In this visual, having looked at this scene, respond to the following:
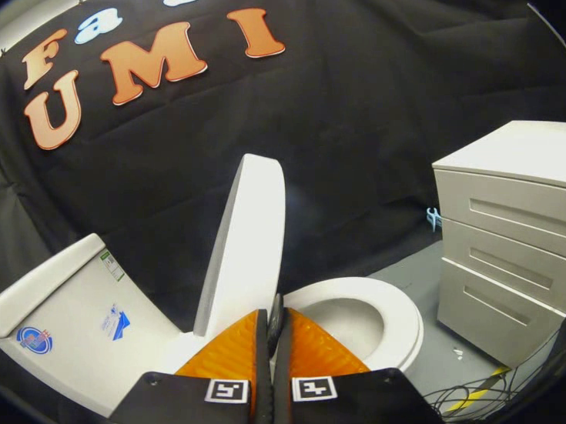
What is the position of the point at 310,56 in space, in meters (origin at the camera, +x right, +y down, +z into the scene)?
(0.123, -0.737, 0.852)

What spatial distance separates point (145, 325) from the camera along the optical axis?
1.286 ft

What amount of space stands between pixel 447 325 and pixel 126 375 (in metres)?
0.80

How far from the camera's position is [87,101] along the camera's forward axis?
667 mm

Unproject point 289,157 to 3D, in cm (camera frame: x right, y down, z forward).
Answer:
(2.4, -23.6, 93.0)

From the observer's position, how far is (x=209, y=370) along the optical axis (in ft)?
0.26

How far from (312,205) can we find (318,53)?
75.2 centimetres

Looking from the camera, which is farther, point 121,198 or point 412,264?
point 412,264

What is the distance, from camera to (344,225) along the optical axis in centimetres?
105.1

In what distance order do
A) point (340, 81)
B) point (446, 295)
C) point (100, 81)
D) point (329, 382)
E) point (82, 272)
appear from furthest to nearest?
point (340, 81)
point (100, 81)
point (446, 295)
point (82, 272)
point (329, 382)

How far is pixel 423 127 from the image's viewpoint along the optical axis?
101.4cm

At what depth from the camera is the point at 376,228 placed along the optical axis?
3.566ft

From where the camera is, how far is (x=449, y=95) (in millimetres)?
979

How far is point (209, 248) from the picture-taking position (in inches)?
38.07

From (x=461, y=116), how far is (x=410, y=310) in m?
1.28

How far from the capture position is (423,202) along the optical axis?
3.689ft

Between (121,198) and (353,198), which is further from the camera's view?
(353,198)

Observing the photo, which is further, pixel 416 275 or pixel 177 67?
pixel 416 275

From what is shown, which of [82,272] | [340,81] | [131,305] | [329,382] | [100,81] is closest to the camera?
[329,382]

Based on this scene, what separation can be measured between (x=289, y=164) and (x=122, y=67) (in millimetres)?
821

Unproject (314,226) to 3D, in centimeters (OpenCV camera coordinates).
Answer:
(12.9, 6.8, 102.4)

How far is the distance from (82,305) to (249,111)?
85.2cm

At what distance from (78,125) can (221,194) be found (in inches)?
27.20
